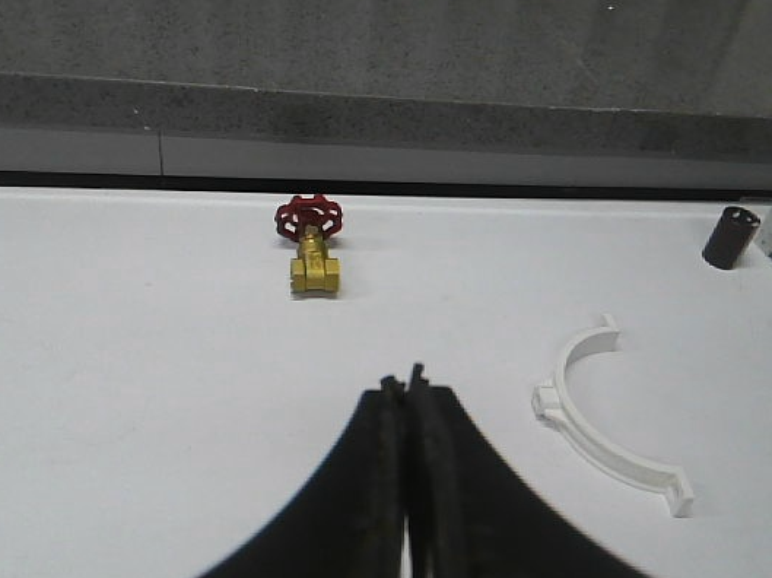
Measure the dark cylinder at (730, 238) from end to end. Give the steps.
Real size: about 5.3 cm
Opposite edges: (715, 266), (746, 209)
Size in pixels = sqrt((746 - 715)^2 + (266 - 209)^2) = 65 px
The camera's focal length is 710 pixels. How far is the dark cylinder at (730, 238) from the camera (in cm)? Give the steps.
Distance from the camera = focal length * real size / size in pixels = 710 * 5.3 / 65 = 57.9 cm
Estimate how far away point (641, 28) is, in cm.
79.6
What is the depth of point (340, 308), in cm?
51.6
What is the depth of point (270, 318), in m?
0.498
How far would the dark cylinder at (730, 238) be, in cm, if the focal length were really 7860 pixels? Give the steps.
Distance from the camera = focal length * real size / size in pixels = 7860 * 5.3 / 65 = 640.9 cm
